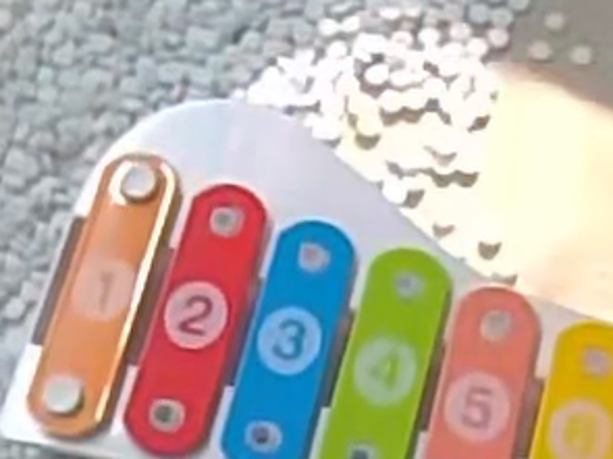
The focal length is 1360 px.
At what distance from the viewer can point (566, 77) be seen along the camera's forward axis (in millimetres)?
449

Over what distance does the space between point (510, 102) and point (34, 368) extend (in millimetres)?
175

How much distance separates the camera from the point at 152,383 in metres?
0.373

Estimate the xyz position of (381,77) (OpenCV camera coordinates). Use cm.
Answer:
(2.4, -4.9, 44.7)

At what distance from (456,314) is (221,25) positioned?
0.136m

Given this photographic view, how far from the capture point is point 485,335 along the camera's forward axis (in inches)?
14.89

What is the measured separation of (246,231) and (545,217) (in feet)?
0.327

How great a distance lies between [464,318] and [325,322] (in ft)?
0.127

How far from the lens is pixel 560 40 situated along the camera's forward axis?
45.4 cm

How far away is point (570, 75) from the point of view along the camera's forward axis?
449 millimetres

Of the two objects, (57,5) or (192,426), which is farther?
(57,5)

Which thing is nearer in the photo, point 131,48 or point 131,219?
point 131,219

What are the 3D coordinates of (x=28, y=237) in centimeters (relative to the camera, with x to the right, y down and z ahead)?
(-8.7, 0.3, 42.7)

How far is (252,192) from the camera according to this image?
397 millimetres

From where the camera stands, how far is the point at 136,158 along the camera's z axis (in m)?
0.397

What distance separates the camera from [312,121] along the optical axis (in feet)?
1.450

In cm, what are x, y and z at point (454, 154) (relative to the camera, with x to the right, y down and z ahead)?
(4.7, -2.4, 43.8)

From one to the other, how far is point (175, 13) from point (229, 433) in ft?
0.508

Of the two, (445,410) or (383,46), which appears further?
(383,46)

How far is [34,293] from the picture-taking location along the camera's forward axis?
423mm

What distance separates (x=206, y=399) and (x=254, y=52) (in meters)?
0.130
